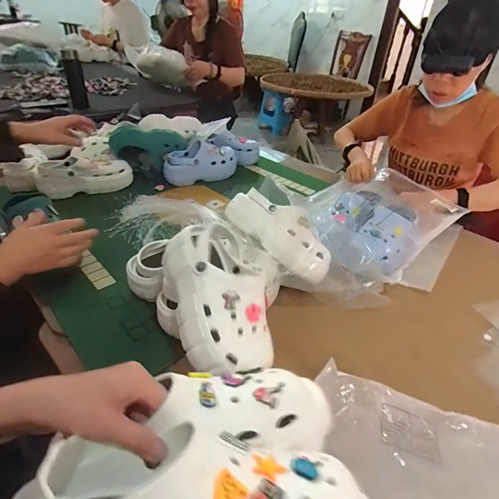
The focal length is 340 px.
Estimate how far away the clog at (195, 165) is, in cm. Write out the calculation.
Edges: (163, 167), (236, 156)
True size ≈ 24.9 cm
Size in pixels = √((236 - 163)² + (167 - 156)²) = 74 px
Distance = focal length · true size / size in pixels = 340 · 24.9 / 74 = 114.4 cm
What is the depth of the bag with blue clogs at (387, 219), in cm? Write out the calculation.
Edges: (306, 203), (466, 212)
True size ≈ 37.4 cm
Size in pixels = √((466 - 306)² + (212 - 203)²) = 160 px
Distance = focal length · true size / size in pixels = 340 · 37.4 / 160 = 79.5 cm
